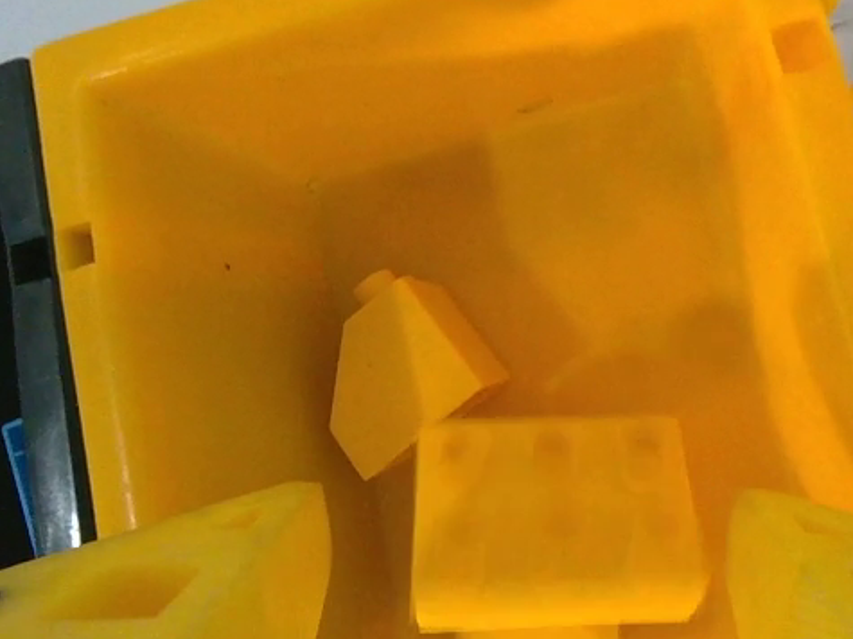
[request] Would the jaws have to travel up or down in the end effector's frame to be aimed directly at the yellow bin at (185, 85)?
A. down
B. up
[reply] B
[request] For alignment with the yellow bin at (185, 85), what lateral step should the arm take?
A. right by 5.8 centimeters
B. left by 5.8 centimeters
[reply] B
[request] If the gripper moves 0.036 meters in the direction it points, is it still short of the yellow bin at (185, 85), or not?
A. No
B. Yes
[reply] B
